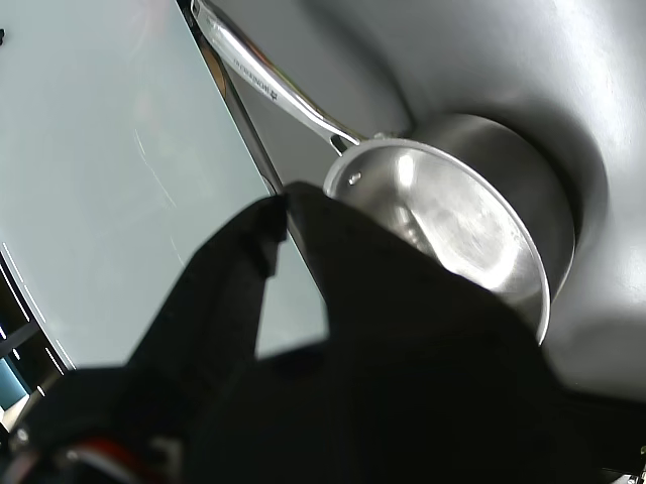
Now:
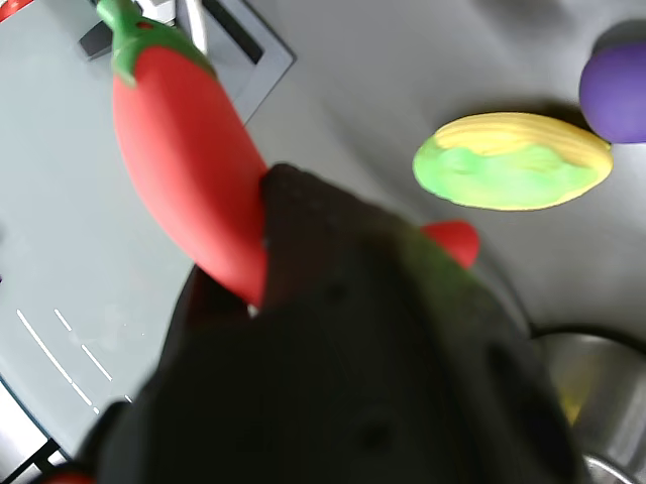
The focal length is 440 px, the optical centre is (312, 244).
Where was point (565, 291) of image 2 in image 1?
[440, 78]
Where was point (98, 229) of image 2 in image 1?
[83, 49]
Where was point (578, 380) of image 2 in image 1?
[447, 129]
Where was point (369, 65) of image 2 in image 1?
out of view
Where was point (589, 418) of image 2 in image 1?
[454, 143]
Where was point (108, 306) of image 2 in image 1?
[72, 107]
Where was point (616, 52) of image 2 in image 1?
out of view
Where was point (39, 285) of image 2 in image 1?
[23, 83]
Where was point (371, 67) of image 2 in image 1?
out of view
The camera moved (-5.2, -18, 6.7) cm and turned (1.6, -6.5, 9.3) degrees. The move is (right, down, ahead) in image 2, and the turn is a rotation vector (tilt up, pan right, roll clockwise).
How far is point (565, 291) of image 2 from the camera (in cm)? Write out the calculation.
Match in image 1: (440, 78)
Lens distortion: too large to triangulate
Depth ≈ 25.4 cm
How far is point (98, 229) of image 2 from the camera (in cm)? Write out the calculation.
Match in image 1: (83, 49)
Lens distortion: too large to triangulate
Depth ≈ 43.1 cm
